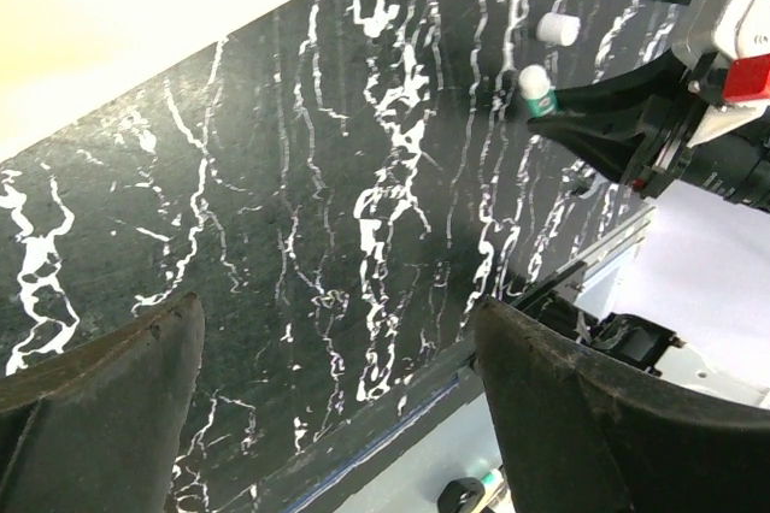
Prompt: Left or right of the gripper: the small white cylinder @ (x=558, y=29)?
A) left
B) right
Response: B

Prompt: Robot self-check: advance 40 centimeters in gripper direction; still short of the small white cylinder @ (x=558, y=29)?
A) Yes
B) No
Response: B

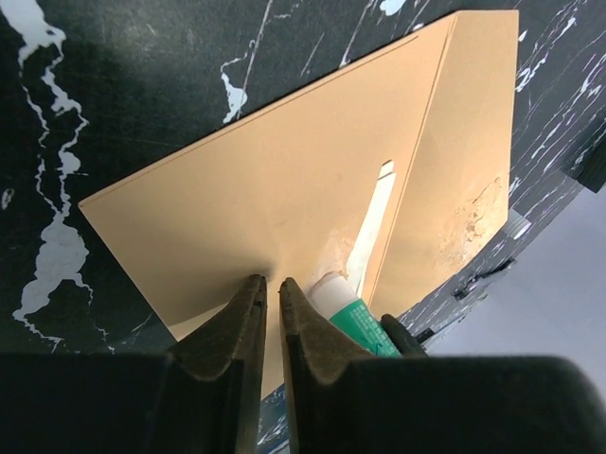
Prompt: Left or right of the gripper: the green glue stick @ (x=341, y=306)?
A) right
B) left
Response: A

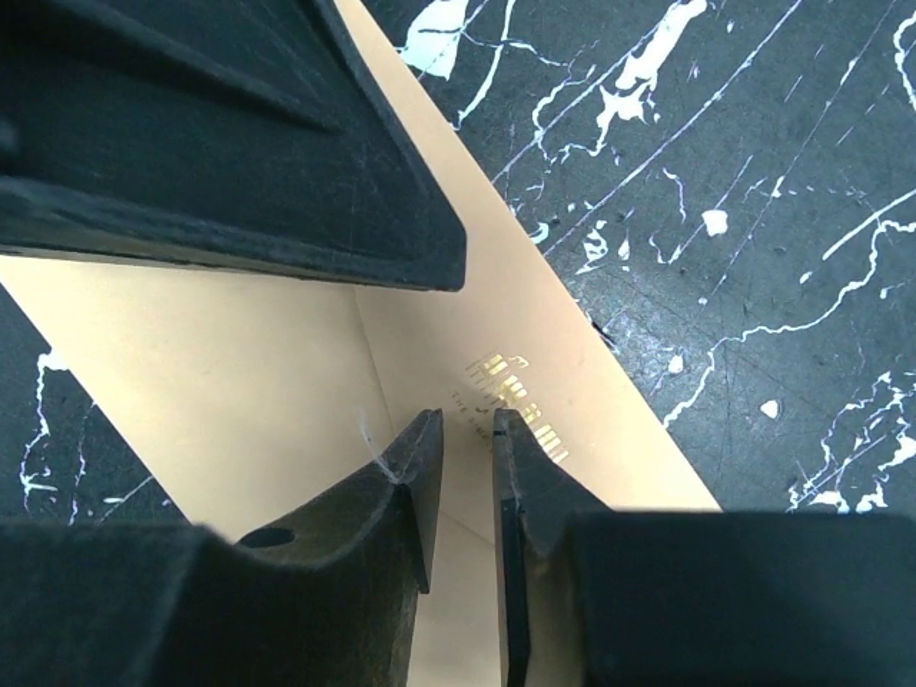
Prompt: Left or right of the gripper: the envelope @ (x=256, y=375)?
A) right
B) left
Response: B

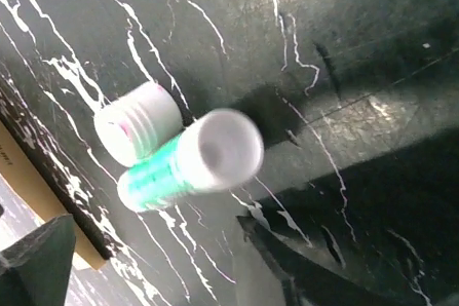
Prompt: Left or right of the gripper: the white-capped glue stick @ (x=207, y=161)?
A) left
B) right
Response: B

